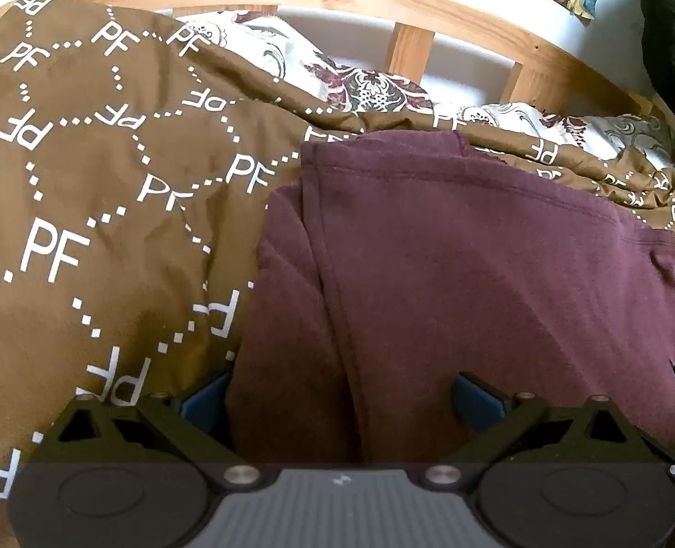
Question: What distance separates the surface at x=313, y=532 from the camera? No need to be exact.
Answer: Looking through the camera, the surface at x=313, y=532 is about 4 cm away.

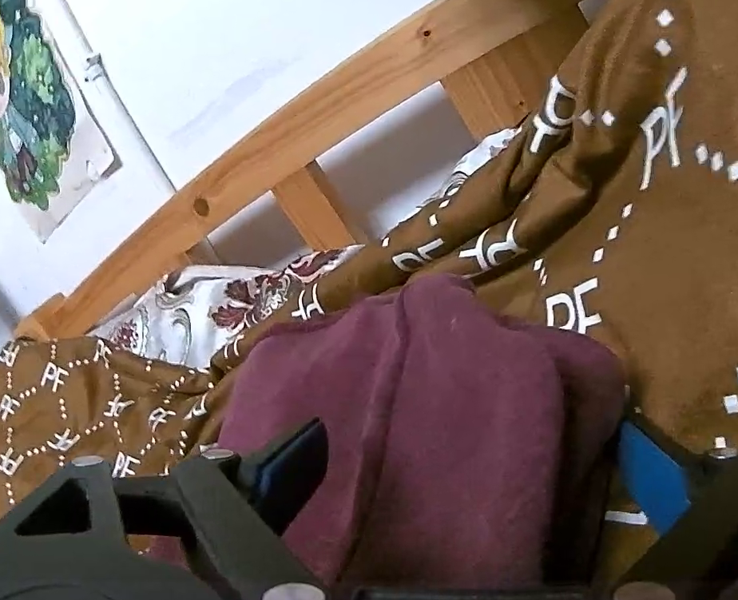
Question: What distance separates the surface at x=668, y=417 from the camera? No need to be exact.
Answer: Looking through the camera, the surface at x=668, y=417 is about 13 cm away.

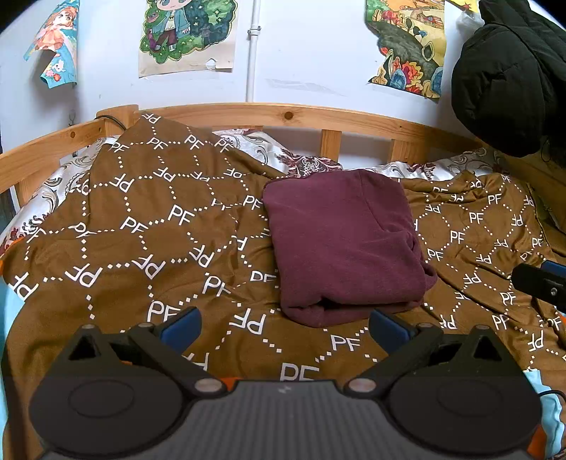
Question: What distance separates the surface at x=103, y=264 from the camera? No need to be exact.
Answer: Looking through the camera, the surface at x=103, y=264 is about 22 cm away.

